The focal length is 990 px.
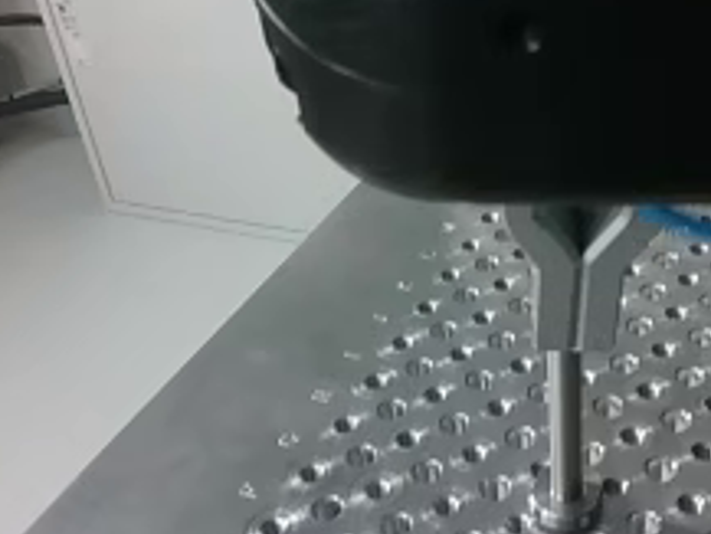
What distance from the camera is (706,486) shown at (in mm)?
254

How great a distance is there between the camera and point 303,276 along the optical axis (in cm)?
36.2

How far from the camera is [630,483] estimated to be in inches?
10.18

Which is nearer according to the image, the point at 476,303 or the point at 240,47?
the point at 476,303

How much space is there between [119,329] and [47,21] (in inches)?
20.06

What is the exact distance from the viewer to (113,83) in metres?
1.692

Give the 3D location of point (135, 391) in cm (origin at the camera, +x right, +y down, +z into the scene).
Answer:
(-30.5, 17.6, 146.7)

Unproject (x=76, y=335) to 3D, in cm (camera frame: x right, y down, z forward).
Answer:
(-41.7, 10.4, 159.2)

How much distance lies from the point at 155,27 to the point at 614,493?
4.723 feet

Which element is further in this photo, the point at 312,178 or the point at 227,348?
the point at 312,178

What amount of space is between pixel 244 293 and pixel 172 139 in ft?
0.964

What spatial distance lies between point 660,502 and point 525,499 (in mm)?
35

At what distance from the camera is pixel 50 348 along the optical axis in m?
1.574

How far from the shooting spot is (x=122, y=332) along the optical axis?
5.192 feet

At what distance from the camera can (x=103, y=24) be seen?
162.7 cm

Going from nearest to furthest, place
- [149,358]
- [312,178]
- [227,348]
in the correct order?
[227,348] < [149,358] < [312,178]

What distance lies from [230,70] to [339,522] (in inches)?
54.05

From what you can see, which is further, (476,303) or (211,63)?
(211,63)

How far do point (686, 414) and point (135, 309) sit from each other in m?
1.422

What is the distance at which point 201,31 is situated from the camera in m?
1.551

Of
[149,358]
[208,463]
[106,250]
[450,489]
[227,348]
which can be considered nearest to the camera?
[450,489]

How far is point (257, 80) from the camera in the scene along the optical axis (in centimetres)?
156.2

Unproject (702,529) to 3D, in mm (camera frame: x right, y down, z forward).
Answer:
(87, 66, 242)
